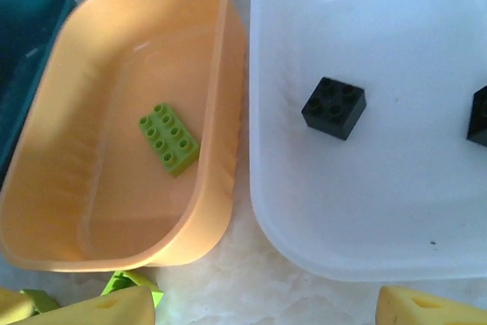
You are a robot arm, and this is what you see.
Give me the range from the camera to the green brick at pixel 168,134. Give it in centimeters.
27.9 cm

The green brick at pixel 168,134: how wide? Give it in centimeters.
3.1 cm

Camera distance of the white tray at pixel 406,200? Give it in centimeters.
20.6 cm

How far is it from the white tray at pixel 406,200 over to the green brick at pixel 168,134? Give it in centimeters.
18.5 cm

